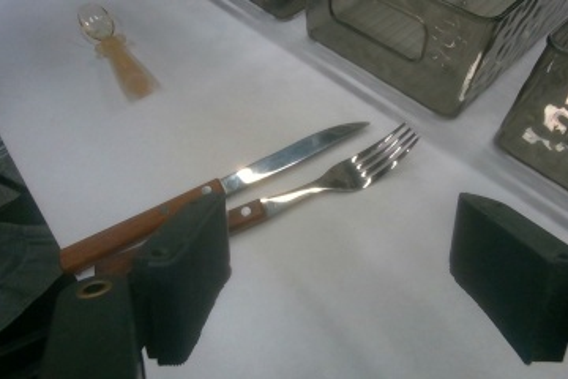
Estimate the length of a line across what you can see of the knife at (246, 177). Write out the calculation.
Actual size ≈ 20.3 cm
Endpoints: (62, 264), (365, 122)
Size in pixels = √((365 - 62)² + (264 - 122)²) = 335 px
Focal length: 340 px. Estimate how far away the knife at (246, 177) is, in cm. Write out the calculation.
Depth = focal length · actual size / size in pixels = 340 · 20.3 / 335 = 20.6 cm
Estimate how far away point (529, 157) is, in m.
0.212
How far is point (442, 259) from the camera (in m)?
0.189
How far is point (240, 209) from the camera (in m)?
0.202
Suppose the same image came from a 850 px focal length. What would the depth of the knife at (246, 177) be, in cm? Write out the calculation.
Depth = focal length · actual size / size in pixels = 850 · 20.3 / 335 = 51.5 cm
